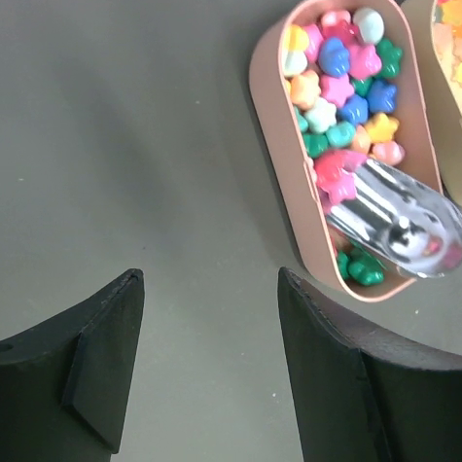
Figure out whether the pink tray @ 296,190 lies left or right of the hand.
Right, as far as I can tell.
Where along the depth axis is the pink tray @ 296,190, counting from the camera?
Looks like 241 mm.
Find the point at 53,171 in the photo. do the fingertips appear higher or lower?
The fingertips are lower in the photo.
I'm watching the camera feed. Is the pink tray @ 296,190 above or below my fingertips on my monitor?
The pink tray @ 296,190 appears above the fingertips in the image.
